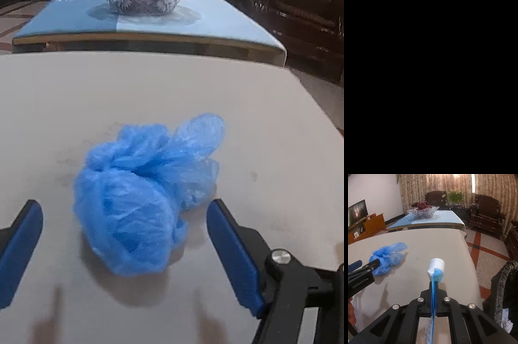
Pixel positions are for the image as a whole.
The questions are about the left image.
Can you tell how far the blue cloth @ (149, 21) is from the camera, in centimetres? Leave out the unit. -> 49.5
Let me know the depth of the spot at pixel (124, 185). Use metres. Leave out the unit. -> 0.136
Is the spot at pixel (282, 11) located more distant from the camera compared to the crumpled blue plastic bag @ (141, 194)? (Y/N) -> Y.
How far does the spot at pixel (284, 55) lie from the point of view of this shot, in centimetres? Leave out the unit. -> 50.9
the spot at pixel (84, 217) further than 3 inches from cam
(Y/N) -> Y.
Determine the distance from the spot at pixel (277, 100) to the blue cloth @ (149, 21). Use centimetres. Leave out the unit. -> 33.5
